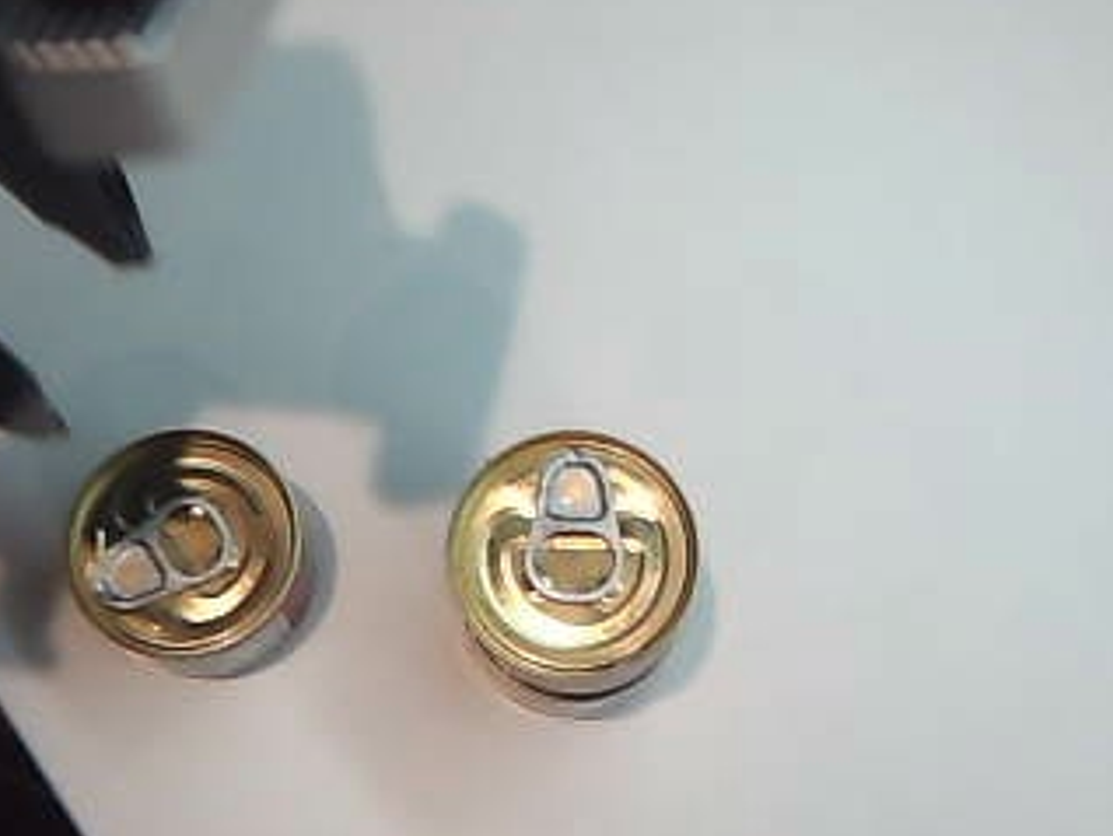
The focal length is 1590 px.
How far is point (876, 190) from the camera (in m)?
0.44
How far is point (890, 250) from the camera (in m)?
0.44
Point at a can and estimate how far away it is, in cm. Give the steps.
Pixel: (568, 533)
Opposite edges: (515, 680), (625, 442)
Size in the image = √((625 - 515)² + (680 - 442)²) = 262 px
Actual size ≈ 5.6 cm
Depth = focal length · actual size / size in the image = 1590 · 5.6 / 262 = 34.0 cm
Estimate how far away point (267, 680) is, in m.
0.40
